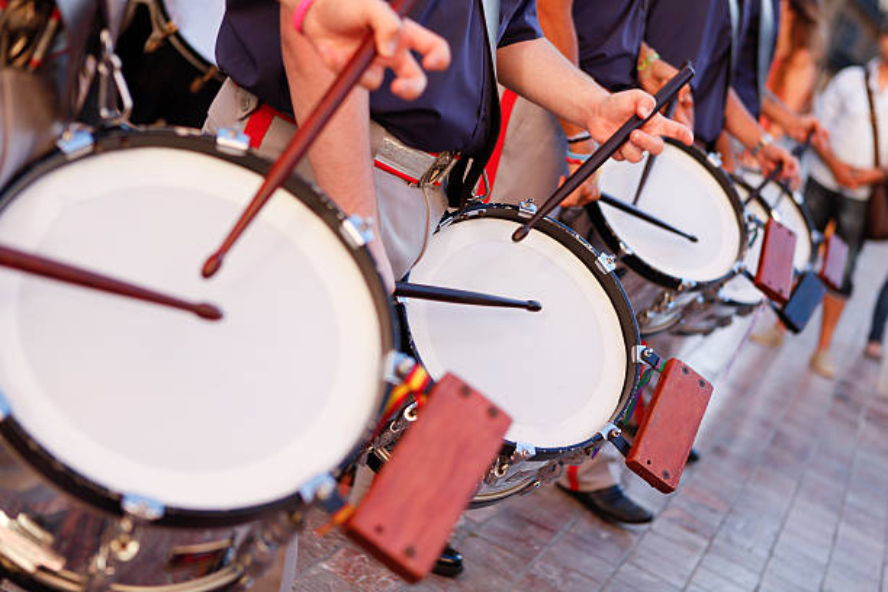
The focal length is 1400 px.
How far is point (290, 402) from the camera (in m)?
1.45
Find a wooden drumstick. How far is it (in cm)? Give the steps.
Position in the image: (605, 151)
Edge pixels: (512, 240), (692, 68)
Apparent size = sqrt((692 - 512)^2 + (240 - 68)^2) = 249 px
Real size ≈ 34.6 cm
Depth = focal length * real size / apparent size = 1400 * 34.6 / 249 = 194.5 cm
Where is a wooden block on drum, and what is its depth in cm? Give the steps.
Position in the image: (430, 479)
Edge pixels: (383, 562), (478, 393)
Apparent size = sqrt((478 - 383)^2 + (562 - 393)^2) = 194 px
Real size ≈ 19.6 cm
Depth = focal length * real size / apparent size = 1400 * 19.6 / 194 = 141.4 cm
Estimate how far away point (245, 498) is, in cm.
140.5
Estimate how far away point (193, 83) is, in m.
2.63
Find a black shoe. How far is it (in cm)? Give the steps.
Position in the image: (611, 505)
Edge pixels: (556, 483), (652, 518)
Apparent size = sqrt((652 - 556)^2 + (518 - 483)^2) = 102 px
Real size ≈ 20.0 cm
Depth = focal length * real size / apparent size = 1400 * 20.0 / 102 = 274.5 cm
